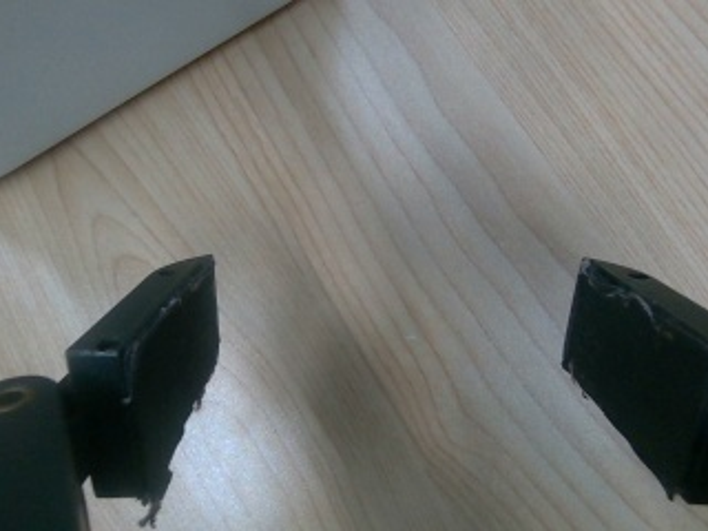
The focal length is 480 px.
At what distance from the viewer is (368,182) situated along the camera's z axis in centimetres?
15.3

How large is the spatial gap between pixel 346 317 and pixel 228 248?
4.2 centimetres

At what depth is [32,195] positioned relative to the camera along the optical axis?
14.6 centimetres

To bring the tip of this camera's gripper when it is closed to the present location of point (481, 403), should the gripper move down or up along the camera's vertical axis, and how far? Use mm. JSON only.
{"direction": "down", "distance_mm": 33}

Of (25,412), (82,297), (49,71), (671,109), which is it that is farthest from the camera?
(671,109)

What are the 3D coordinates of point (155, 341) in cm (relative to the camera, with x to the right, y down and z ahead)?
(-3.0, 1.2, 7.2)

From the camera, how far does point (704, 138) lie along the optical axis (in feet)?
0.530

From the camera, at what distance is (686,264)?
0.154m

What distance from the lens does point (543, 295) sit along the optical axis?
150 mm

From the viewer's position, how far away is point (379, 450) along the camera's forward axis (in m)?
0.140

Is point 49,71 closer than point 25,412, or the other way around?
point 25,412

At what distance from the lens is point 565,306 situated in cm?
15.0

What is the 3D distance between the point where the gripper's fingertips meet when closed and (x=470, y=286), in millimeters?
47

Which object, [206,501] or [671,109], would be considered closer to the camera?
[206,501]

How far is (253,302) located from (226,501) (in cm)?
5.7

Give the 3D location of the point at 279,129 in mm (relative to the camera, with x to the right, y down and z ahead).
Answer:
(-24, -44, 154)

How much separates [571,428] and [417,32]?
0.446 ft

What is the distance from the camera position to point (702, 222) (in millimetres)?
157

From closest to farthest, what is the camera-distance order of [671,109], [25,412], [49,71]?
[25,412] → [49,71] → [671,109]

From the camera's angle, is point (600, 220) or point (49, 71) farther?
point (600, 220)

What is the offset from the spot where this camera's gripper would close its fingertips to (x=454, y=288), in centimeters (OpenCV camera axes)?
(2.5, -0.1, 3.7)

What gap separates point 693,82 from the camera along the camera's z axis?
164mm

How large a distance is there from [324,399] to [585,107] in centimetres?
12.8

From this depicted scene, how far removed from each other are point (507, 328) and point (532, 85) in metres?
0.082

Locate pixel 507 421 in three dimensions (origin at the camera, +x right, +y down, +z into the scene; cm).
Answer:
(4.6, 4.7, 14.4)

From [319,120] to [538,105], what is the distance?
0.073 meters

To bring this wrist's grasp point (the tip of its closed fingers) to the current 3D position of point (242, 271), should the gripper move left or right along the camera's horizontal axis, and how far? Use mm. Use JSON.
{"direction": "left", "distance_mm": 41}
